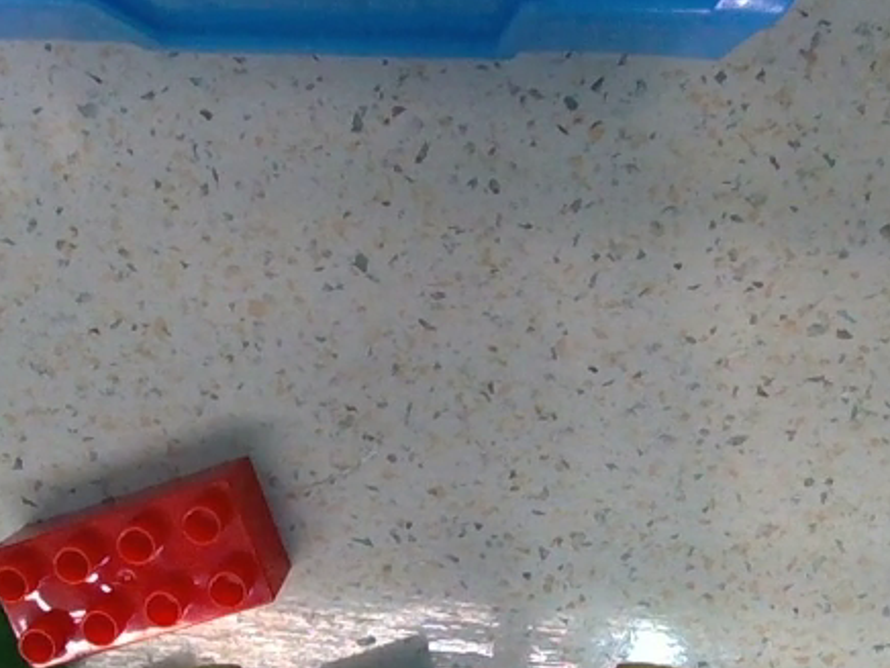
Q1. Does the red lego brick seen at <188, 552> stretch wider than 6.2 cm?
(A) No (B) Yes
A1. A

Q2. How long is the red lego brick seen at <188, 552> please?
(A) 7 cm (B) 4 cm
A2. A

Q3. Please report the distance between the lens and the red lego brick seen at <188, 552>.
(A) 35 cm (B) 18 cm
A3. B

